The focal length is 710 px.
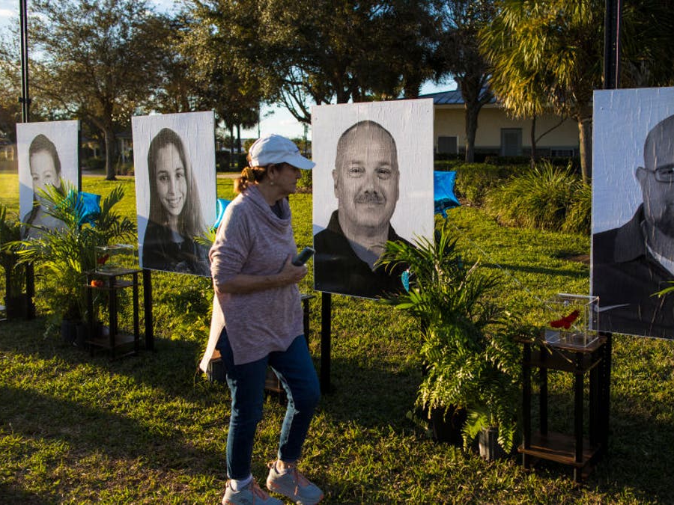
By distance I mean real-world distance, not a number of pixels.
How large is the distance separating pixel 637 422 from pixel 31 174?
6.46 metres

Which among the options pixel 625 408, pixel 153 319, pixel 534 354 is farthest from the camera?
pixel 153 319

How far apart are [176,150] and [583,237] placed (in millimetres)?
7953

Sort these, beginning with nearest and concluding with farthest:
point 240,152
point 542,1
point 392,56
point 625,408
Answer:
point 625,408, point 542,1, point 392,56, point 240,152

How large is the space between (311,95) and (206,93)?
9117 millimetres

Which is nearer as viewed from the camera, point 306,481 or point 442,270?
point 306,481

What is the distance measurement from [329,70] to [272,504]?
21686mm

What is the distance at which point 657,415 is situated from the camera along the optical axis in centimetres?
454

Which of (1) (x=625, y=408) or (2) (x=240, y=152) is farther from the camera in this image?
(2) (x=240, y=152)

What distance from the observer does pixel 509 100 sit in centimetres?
1319

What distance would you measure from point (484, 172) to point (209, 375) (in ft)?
47.5

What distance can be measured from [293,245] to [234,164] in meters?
39.2

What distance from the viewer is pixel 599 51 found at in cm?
1142

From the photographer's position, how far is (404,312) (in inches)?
169

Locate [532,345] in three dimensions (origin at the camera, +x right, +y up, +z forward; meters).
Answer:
(1.04, -0.50, 3.75)

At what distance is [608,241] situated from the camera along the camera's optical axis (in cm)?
387

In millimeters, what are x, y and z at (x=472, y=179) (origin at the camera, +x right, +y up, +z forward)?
(3292, 1777, 17117)

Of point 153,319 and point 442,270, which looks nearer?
point 442,270

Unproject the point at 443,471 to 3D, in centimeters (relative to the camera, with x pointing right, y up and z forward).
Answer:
(58, -120, 386)

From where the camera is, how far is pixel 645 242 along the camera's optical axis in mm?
3756

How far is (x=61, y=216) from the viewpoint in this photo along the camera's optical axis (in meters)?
6.59

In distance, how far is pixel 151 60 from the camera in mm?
30686

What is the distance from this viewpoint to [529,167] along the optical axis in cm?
1665
